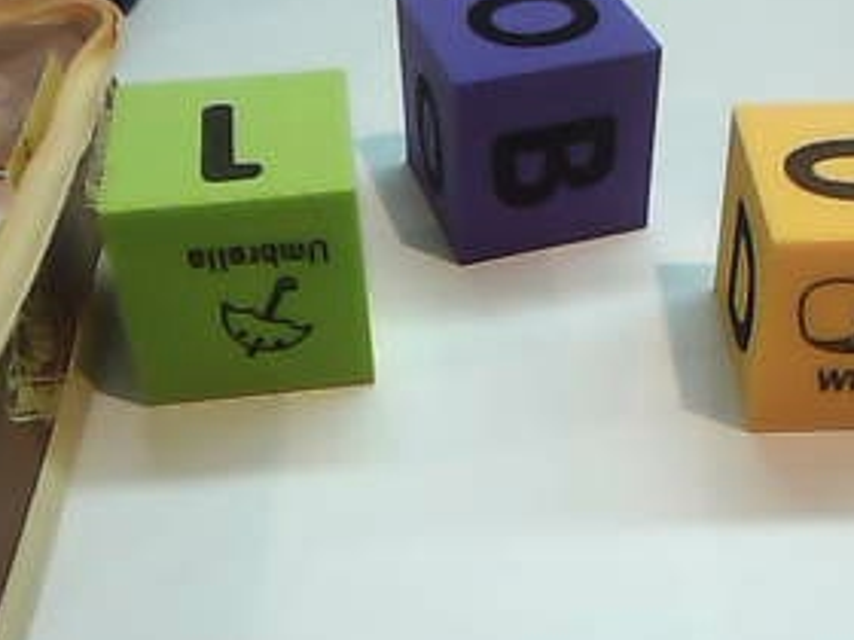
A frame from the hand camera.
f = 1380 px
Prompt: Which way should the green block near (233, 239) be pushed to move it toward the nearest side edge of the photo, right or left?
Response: left

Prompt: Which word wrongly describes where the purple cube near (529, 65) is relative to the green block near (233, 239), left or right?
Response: left

